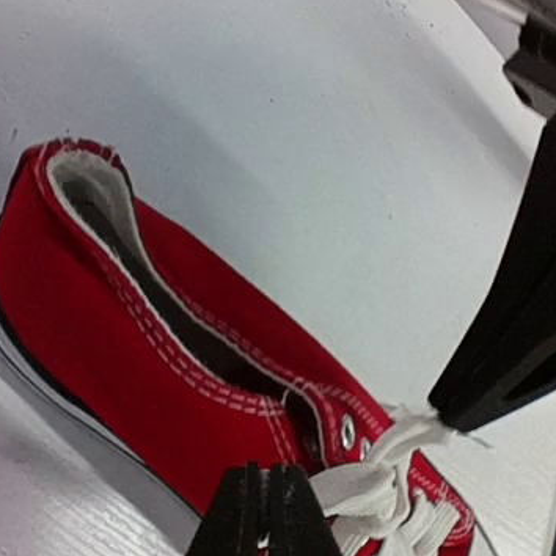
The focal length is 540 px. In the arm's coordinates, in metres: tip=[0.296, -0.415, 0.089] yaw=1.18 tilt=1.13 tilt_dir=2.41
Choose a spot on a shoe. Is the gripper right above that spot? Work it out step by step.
Shoe: at (134, 329)
Where the gripper would land: (168, 487)
Offset right in the picture ~ -0.022 m
Offset up in the picture ~ 0.033 m
Picture right, in the arm's axes = (cos(yaw), sin(yaw)) = (cos(1.18), sin(1.18)) = (0.381, 0.925)
Picture up, in the arm's axes = (-sin(yaw), cos(yaw)) = (-0.925, 0.381)
Move = offset right * picture right + offset up * picture up = -0.022 * (0.381, 0.925) + 0.033 * (-0.925, 0.381) = (-0.039, -0.008) m
Target = tip + move = (0.296, -0.415) + (-0.039, -0.008) = (0.257, -0.423) m
Length of the move = sqrt((-0.039)**2 + (-0.008)**2) = 0.040 m
Lined up (within 0.02 m)? 0.040 >= 0.02, so no
